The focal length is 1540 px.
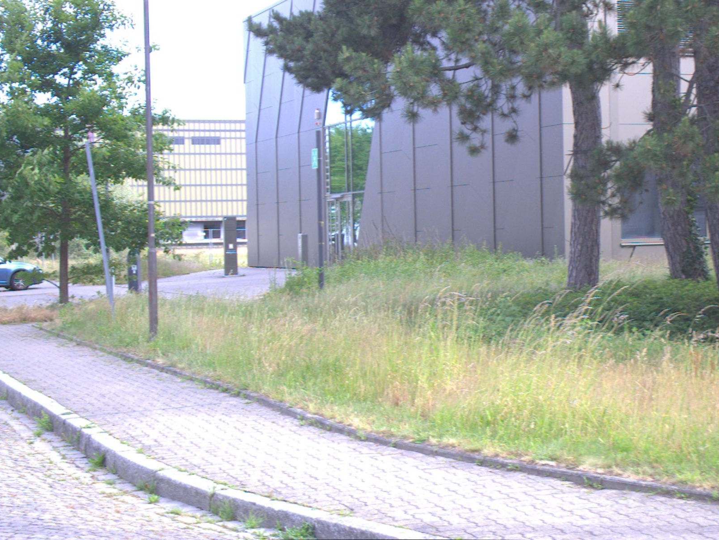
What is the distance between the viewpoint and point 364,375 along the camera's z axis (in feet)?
43.5

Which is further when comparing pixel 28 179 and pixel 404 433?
pixel 28 179

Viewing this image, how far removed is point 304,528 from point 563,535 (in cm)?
148

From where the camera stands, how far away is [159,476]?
10.2m

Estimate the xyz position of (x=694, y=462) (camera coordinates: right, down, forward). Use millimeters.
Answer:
(1972, 1121, 9028)

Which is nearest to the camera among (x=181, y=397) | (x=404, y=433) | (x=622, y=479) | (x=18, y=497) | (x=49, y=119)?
(x=622, y=479)

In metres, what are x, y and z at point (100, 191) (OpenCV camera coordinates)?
(-4.78, -1.45, 28.50)

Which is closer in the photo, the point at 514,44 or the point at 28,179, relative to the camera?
the point at 514,44

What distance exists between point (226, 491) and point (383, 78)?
11.3 metres

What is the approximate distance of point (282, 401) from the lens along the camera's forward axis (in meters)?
12.9

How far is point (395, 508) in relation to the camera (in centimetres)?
865

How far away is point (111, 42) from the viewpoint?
2999cm

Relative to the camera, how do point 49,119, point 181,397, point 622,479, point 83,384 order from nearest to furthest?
point 622,479, point 181,397, point 83,384, point 49,119

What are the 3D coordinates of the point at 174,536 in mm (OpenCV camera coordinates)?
(-1007, 1439, 8406)

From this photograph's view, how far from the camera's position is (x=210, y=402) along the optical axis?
13.6m

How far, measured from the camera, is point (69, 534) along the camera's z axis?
835cm

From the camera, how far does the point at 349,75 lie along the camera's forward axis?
72.2 ft

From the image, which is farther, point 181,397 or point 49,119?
point 49,119

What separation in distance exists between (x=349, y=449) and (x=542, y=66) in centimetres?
854

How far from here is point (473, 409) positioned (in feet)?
35.9

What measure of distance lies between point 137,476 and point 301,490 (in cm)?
176

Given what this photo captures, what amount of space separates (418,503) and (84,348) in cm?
1251

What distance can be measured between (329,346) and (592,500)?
801 centimetres
